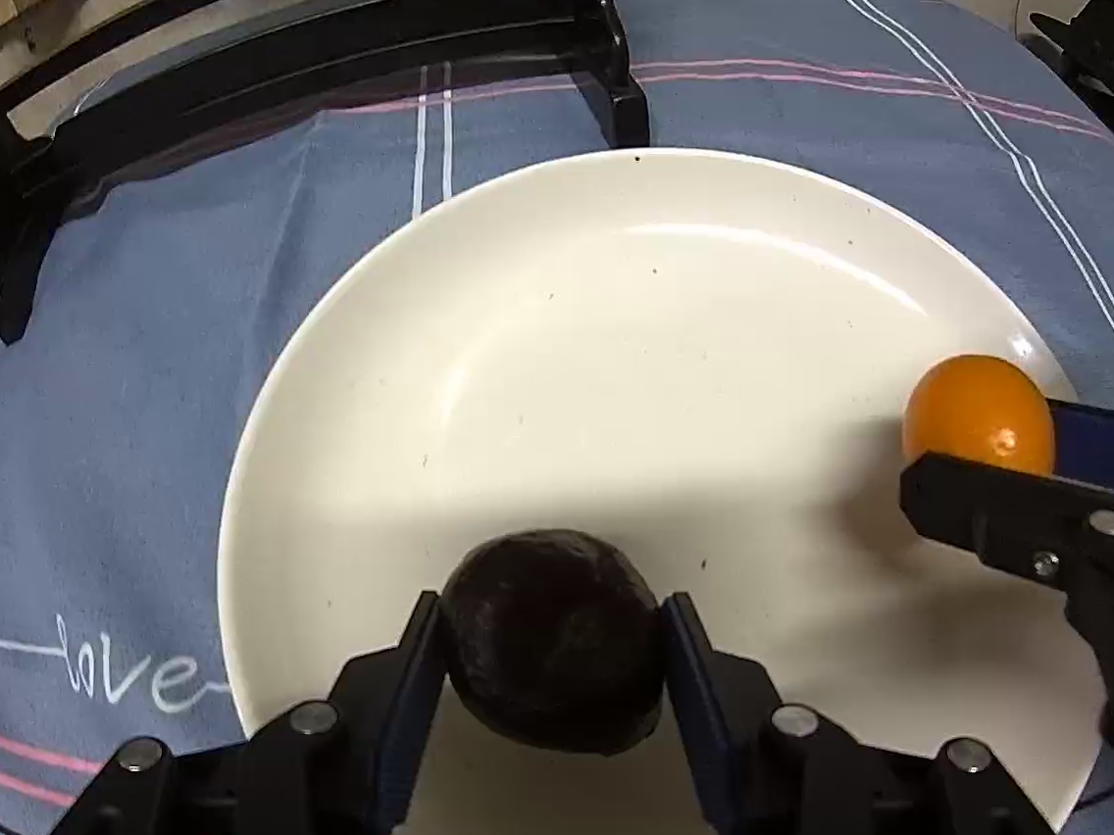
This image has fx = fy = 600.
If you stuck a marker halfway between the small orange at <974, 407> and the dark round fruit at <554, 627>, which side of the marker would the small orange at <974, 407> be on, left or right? right
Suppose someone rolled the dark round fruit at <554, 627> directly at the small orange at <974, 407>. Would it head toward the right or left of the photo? right
